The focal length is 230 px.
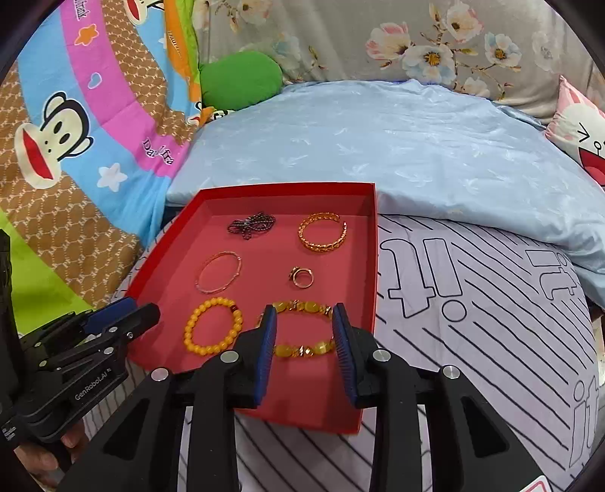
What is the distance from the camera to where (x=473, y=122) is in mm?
432

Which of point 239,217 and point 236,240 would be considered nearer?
point 236,240

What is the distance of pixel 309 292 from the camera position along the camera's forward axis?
0.731ft

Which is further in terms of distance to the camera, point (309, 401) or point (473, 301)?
point (473, 301)

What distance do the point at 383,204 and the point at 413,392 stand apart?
0.240 meters

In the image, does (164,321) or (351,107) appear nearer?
(164,321)

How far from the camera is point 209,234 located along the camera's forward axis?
0.308 meters

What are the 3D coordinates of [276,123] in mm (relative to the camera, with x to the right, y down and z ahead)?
(-65, -313, 496)

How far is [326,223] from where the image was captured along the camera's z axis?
28.1 cm

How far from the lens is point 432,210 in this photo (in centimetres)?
24.3

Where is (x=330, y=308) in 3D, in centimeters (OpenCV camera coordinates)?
(2.4, 4.8, 20.4)

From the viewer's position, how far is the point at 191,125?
514 millimetres

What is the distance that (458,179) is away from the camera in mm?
257

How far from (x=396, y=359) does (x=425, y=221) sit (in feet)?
0.759

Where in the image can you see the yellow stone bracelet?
(299, 350)

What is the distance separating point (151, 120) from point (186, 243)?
384 millimetres

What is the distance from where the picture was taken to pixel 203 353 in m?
0.188

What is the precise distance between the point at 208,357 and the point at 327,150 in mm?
335
